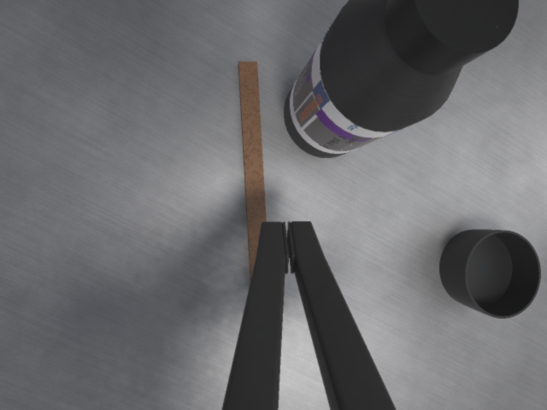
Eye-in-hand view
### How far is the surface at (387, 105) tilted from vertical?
around 29 degrees

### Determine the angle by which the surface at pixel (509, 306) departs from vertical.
around 2 degrees

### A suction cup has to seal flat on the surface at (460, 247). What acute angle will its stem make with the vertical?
around 88 degrees

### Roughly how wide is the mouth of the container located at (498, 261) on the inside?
around 46 mm

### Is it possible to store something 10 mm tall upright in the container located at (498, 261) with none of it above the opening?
yes

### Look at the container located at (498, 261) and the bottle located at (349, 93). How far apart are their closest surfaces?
around 81 mm

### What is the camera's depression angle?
around 79 degrees

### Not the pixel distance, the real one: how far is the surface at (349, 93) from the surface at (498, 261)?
around 158 mm

